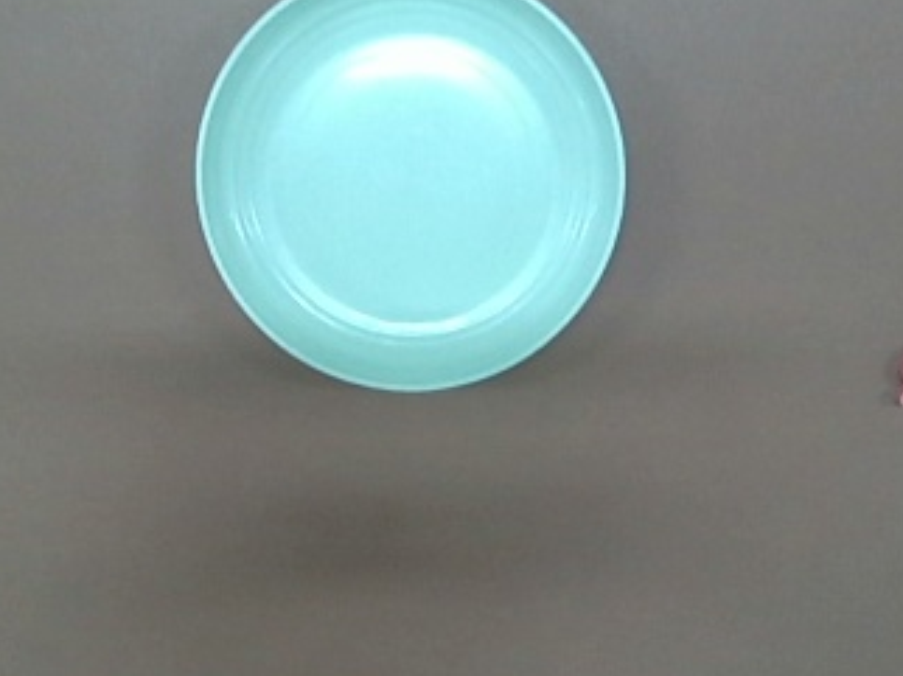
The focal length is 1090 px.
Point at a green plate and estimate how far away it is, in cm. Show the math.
Position in the image: (416, 178)
Edge pixels: (197, 175), (626, 175)
Apparent span = 626 - 197 = 429 px
True span: about 19.8 cm
Distance from the camera = focal length * true span / apparent span = 1090 * 19.8 / 429 = 50.3 cm
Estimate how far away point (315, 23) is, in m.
0.50
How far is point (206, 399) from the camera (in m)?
0.55
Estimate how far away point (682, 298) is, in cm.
54.0
